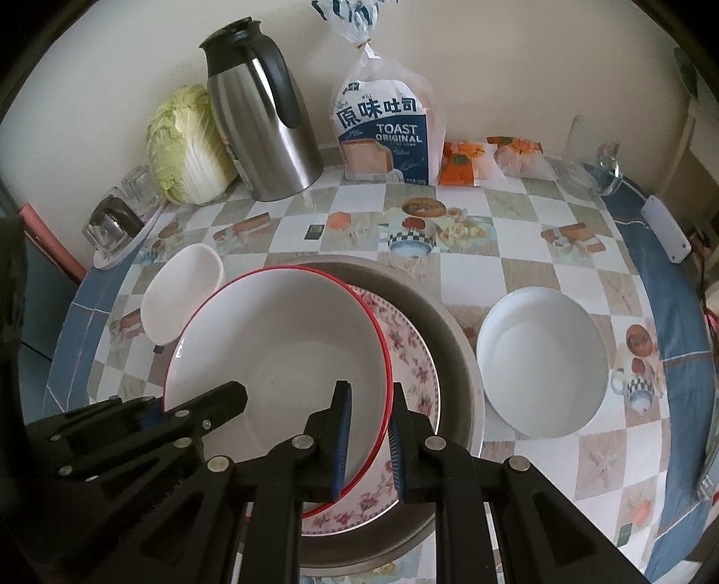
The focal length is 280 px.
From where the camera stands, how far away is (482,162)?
292mm

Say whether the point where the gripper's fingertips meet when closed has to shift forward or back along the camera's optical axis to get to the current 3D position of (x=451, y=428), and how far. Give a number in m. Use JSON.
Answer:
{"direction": "forward", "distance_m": 0.020}

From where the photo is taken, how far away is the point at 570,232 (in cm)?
26.7

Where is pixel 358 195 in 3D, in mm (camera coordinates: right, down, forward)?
(-8, -160, 339)

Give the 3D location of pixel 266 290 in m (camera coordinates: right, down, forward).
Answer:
(-0.052, -0.014, 0.141)

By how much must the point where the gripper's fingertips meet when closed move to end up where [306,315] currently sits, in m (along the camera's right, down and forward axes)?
(-0.033, -0.037, 0.021)

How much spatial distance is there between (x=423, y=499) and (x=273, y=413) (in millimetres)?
114

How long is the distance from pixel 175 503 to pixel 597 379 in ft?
0.804

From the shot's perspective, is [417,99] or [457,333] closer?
[457,333]

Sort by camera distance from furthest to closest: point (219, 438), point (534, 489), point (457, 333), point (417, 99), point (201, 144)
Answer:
point (201, 144) → point (417, 99) → point (457, 333) → point (219, 438) → point (534, 489)

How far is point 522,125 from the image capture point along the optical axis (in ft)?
1.067

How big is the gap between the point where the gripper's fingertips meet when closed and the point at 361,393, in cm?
0.9

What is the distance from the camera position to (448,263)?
0.884 feet

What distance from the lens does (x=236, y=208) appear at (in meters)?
0.376

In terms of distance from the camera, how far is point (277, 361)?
16.4 cm

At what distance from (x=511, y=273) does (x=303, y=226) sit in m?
0.248

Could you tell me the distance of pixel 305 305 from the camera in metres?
0.146

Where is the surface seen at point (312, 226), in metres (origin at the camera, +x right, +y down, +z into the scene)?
(-0.063, -0.111, 0.322)

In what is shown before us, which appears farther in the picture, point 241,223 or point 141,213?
point 141,213

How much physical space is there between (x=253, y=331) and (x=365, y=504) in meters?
0.125

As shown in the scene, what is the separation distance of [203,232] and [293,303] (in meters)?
0.326

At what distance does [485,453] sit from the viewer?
18.3cm

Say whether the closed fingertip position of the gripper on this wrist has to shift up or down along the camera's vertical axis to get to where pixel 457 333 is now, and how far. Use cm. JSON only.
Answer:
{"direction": "up", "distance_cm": 2.6}

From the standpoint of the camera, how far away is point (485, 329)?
17.9cm

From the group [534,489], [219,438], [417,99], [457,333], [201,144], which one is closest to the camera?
[534,489]

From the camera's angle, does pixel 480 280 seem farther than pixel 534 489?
Yes

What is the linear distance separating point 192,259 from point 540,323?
0.350m
